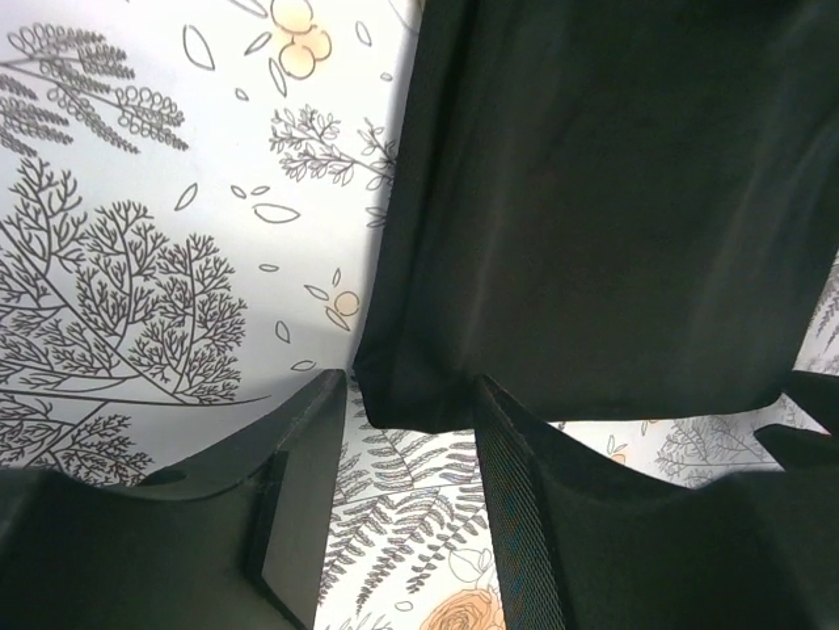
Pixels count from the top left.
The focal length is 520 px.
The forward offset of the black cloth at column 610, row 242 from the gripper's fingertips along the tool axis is 2.1 inches.
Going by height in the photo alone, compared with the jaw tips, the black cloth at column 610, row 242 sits higher.
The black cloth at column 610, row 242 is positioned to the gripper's right.
